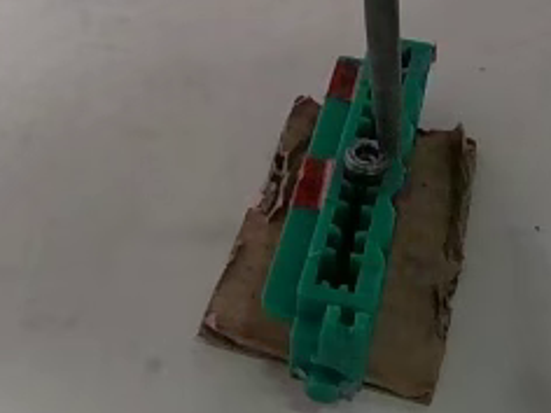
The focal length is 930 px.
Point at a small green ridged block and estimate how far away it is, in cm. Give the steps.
Pixel: (328, 274)
Edges: (289, 204), (392, 226)
Apparent size = √((392 - 289)² + (226 - 204)²) = 105 px
Physical size ≈ 1.2 cm
Depth = focal length × physical size / apparent size = 930 × 1.2 / 105 = 10.6 cm
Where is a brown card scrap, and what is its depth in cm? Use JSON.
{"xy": [426, 264], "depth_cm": 11.0}
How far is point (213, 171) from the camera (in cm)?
12.7
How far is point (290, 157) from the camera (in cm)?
12.3
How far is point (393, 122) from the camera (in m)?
0.101
